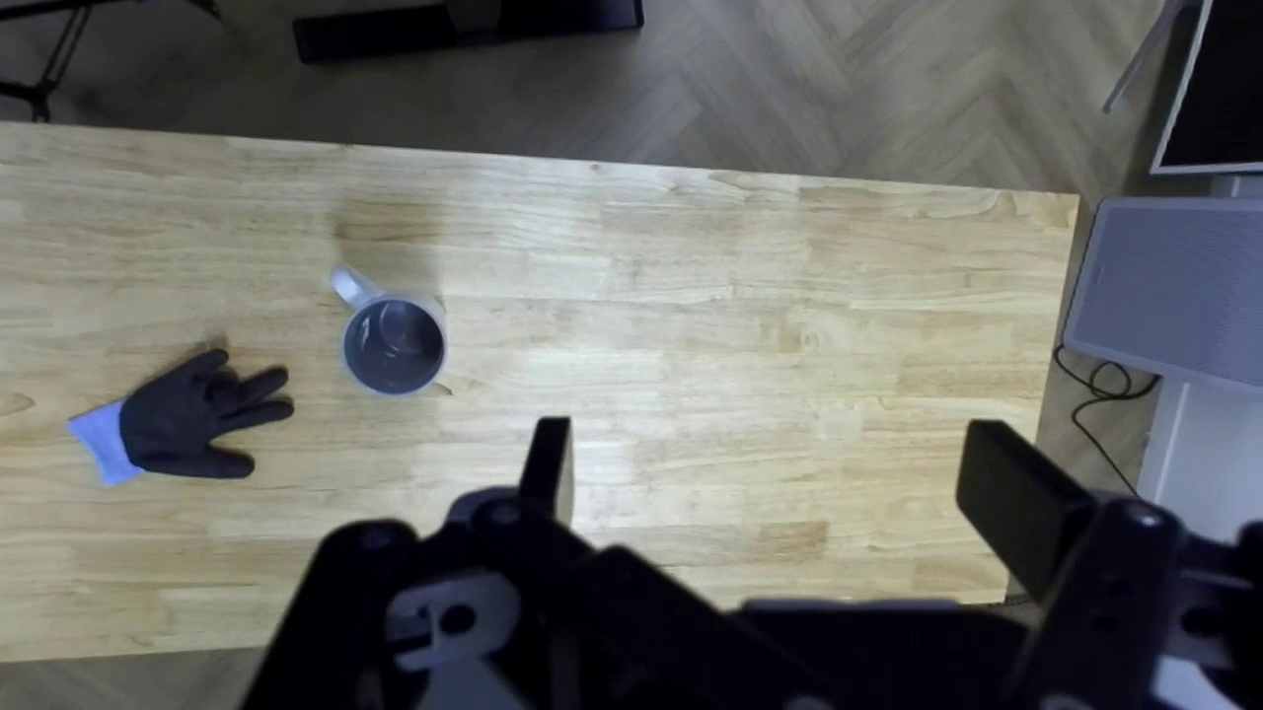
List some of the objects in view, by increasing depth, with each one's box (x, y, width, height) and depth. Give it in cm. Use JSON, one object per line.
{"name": "black glove", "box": [119, 349, 175, 129], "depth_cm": 67.1}
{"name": "white mug", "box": [330, 265, 118, 130], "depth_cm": 69.3}
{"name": "black monitor", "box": [1152, 0, 111, 175], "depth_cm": 141.1}

